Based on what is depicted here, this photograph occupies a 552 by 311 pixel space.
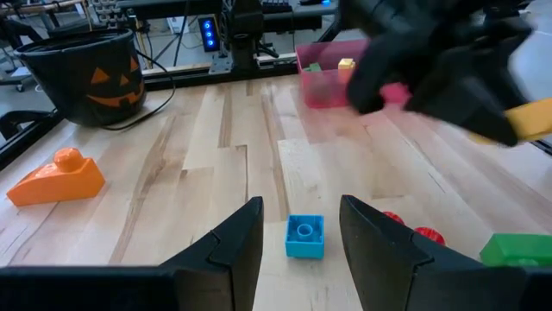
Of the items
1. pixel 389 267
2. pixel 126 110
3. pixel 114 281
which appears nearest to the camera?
pixel 114 281

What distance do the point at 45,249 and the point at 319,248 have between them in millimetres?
269

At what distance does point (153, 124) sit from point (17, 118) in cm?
24.0

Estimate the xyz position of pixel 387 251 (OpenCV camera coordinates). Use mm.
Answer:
(27, 23, 69)

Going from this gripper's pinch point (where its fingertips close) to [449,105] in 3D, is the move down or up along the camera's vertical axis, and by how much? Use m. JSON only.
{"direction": "up", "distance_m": 0.058}

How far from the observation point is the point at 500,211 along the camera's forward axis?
26.8 centimetres

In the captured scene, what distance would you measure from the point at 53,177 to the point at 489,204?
0.469 metres

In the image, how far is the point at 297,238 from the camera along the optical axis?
0.234m

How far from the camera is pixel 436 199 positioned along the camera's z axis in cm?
28.8

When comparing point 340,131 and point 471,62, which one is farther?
point 340,131

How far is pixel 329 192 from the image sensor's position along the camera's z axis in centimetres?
31.0

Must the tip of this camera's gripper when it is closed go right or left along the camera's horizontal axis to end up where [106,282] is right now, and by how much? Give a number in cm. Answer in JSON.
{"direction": "left", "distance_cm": 3.2}

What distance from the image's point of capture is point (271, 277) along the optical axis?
0.230 m

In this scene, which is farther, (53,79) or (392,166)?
(53,79)

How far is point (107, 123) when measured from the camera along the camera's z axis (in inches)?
18.88

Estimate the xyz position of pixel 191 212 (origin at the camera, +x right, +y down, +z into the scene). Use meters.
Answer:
(-0.094, 0.058, 0.301)

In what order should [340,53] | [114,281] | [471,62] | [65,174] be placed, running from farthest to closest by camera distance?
[340,53], [65,174], [471,62], [114,281]

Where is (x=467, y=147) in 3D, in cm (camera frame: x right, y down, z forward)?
(24.3, -1.4, 35.7)

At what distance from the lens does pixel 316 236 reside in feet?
0.770

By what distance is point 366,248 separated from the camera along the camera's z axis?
81 millimetres

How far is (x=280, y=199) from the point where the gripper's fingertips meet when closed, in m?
0.198

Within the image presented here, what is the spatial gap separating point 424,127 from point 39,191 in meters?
0.507

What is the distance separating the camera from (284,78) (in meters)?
0.620

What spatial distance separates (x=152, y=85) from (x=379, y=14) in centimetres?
52.0

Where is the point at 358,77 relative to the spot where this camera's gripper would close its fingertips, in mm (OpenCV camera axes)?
(47, -77, 90)

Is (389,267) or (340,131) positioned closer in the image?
(389,267)

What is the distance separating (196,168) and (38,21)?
502.2 cm
